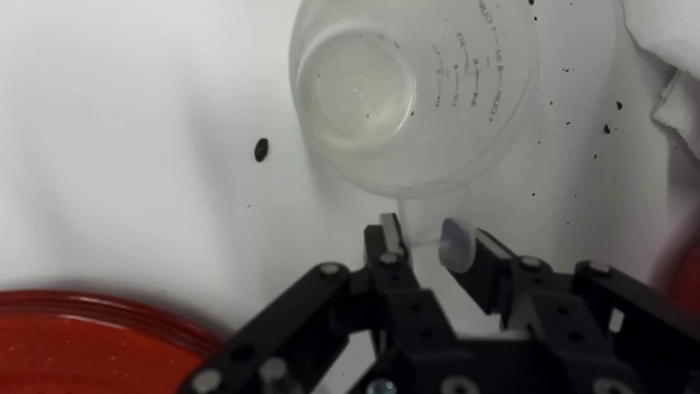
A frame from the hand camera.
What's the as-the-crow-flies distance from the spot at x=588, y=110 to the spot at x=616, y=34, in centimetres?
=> 4.7cm
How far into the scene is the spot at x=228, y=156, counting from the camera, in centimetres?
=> 20.1cm
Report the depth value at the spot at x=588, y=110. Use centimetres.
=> 24.3cm
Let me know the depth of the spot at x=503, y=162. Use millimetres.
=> 236mm
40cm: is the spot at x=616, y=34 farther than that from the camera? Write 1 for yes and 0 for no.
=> 0
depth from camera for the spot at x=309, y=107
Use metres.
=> 0.203m
